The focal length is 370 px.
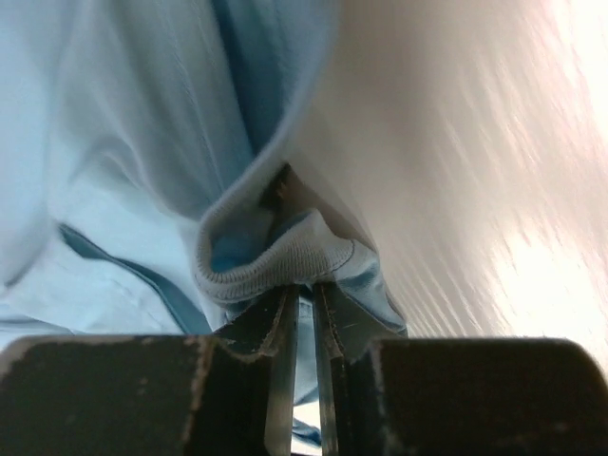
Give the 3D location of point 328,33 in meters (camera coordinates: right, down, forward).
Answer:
(0.005, -0.053, 0.100)

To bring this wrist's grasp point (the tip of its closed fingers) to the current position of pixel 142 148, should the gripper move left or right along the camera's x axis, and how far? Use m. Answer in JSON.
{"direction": "left", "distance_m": 0.066}

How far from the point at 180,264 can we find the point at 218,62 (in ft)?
0.363

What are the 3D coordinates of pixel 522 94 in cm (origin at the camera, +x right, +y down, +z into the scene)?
(5.1, -3.1, 8.6)

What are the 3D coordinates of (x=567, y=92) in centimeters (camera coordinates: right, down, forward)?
(5.9, -3.1, 8.2)

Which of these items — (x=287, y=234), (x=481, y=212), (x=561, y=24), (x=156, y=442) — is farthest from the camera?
(x=287, y=234)

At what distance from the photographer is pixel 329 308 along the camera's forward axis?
0.095 meters

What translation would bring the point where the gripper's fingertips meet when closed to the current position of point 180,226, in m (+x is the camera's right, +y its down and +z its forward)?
(-0.059, -0.017, 0.019)

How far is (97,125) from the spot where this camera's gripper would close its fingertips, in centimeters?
10.8

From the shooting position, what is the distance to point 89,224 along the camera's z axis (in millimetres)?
196

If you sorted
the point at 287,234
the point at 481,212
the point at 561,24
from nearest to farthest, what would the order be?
the point at 561,24, the point at 481,212, the point at 287,234

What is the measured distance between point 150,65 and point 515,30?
0.114 metres

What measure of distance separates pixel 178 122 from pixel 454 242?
0.108 meters

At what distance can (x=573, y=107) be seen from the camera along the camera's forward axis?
8.4 cm

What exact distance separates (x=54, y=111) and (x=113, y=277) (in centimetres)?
10.3

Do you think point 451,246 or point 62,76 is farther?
point 62,76

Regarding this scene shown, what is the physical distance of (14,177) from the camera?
0.193m

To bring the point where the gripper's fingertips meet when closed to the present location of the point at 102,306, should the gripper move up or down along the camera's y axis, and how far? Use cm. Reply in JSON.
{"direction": "down", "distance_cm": 3.7}

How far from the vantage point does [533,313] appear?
0.115 meters

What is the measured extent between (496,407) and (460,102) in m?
0.081

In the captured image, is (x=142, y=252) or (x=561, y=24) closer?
(x=561, y=24)

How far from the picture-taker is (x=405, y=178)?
114 millimetres

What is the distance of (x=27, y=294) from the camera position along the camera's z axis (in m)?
0.255

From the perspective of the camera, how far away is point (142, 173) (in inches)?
6.07

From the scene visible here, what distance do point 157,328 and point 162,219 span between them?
9.4 centimetres

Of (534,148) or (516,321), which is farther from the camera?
(516,321)

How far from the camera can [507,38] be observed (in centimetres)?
8.0
